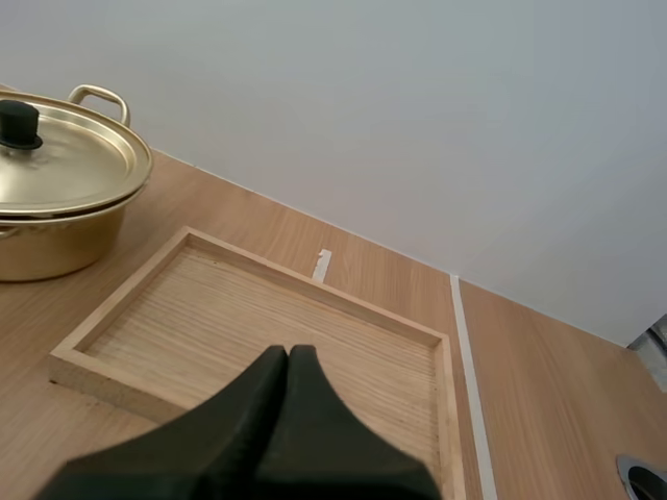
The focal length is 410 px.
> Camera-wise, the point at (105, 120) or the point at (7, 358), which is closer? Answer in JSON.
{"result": "point at (7, 358)"}
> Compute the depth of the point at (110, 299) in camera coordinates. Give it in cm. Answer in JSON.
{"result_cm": 26.8}
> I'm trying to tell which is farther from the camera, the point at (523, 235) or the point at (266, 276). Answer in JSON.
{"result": "point at (523, 235)"}
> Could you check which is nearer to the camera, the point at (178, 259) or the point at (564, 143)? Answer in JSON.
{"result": "point at (178, 259)"}
